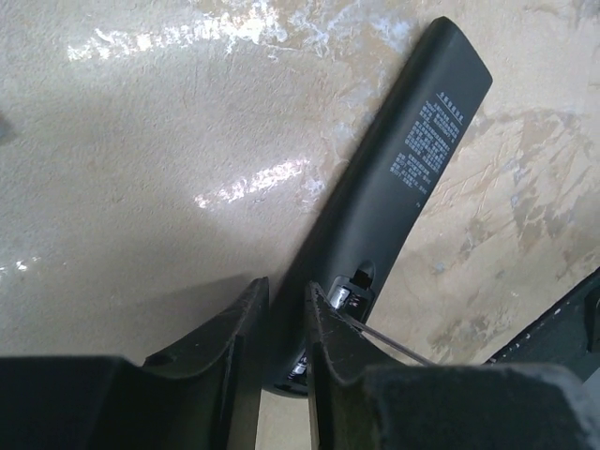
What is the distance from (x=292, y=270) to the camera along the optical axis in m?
0.161

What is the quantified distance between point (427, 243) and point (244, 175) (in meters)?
0.117

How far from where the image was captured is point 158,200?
0.424 feet

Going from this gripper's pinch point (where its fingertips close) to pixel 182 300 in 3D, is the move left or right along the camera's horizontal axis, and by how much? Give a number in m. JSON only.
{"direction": "left", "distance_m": 0.040}

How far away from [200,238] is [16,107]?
68mm

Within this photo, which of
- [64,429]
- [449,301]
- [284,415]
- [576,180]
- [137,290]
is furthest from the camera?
[576,180]

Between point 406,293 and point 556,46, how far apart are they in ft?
0.583

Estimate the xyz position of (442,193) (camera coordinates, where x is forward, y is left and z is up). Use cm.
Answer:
(20.4, -7.7, 1.9)

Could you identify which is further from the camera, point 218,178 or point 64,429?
point 218,178

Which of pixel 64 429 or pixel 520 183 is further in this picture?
pixel 520 183

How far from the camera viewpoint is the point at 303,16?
138mm

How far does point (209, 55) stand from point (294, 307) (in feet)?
0.336

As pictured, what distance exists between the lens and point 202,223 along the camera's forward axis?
0.139 m

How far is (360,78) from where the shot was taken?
158 millimetres

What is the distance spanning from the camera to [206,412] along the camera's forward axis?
6.5cm

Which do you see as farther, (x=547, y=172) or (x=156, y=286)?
(x=547, y=172)

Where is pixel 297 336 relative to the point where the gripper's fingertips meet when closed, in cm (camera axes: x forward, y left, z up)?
(0.7, -0.5, -2.2)

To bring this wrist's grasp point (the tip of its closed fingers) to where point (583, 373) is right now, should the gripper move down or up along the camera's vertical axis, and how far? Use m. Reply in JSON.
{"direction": "down", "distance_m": 0.125}

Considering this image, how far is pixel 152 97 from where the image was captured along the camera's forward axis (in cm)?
12.0

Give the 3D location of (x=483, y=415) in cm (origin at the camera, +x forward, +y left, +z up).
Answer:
(3.1, -1.5, -1.6)

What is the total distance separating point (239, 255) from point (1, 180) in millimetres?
80

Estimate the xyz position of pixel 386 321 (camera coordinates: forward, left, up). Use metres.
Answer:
(0.209, -0.046, -0.053)

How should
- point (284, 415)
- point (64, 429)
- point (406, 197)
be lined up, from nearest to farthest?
point (64, 429), point (406, 197), point (284, 415)

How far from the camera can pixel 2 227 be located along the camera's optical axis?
0.109 metres

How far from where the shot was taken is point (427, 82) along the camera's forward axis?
0.158 m

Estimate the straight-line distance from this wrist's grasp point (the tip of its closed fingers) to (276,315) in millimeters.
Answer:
16

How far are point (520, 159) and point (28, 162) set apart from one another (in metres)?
0.256
